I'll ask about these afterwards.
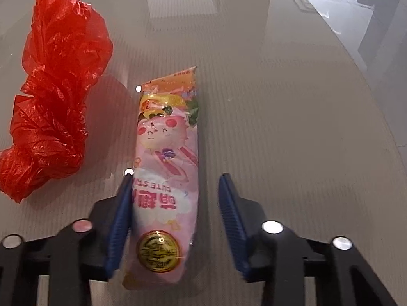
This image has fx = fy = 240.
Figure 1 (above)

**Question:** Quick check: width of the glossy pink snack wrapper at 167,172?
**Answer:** About 3.2 cm

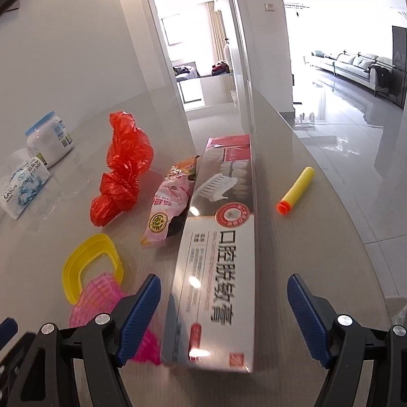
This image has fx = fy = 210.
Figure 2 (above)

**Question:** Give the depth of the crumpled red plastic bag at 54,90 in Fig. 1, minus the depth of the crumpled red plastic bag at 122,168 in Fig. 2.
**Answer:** -9.4 cm

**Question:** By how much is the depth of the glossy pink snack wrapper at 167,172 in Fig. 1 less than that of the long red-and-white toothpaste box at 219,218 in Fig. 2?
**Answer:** 3.8 cm

